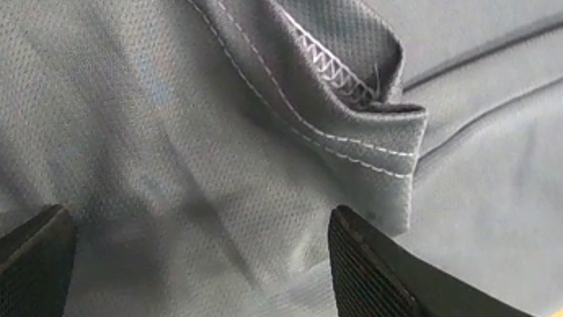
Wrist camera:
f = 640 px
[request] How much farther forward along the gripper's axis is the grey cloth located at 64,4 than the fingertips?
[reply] 2.8 cm from the fingertips.
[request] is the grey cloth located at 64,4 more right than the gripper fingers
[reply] Nope.
